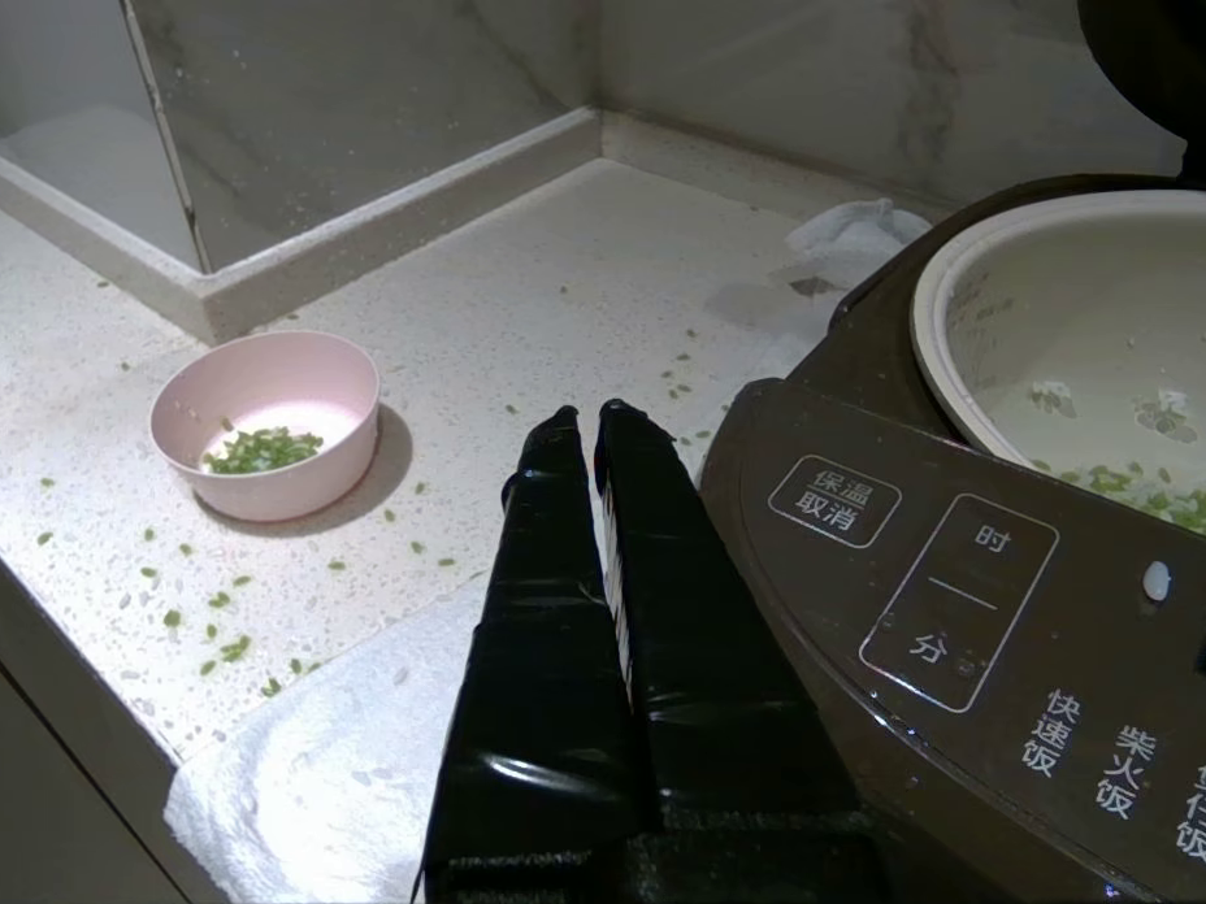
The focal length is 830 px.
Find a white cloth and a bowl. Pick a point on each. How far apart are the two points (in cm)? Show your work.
White cloth: at (298, 807), depth ≈ 31.3 cm
Bowl: at (286, 378), depth ≈ 47.7 cm
Difference across the image ≈ 18.8 cm
Depth difference = 47.7 - 31.3 = 16.4 cm
Distance = sqrt(difference across the image^2 + depth difference^2) = sqrt(18.8^2 + 16.4^2) = 24.9 cm
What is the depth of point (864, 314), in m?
0.282
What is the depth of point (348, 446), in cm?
41.0
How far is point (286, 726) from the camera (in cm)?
33.7
